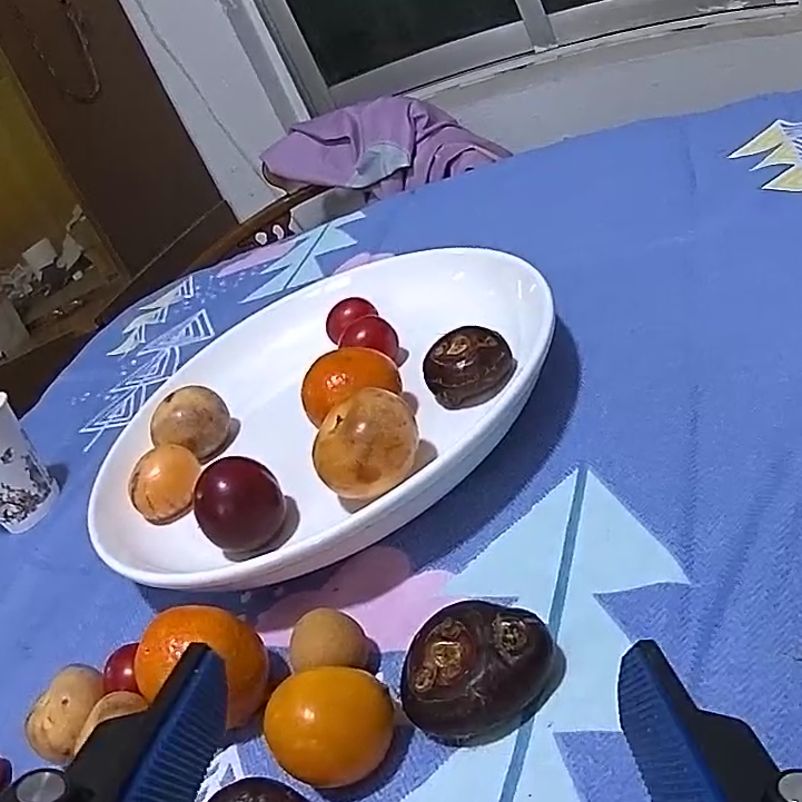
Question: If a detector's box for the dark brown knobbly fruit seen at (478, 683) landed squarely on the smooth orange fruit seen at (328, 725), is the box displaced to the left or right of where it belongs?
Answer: left

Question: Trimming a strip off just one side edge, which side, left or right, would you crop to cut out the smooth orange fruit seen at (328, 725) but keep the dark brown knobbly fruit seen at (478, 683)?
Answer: left

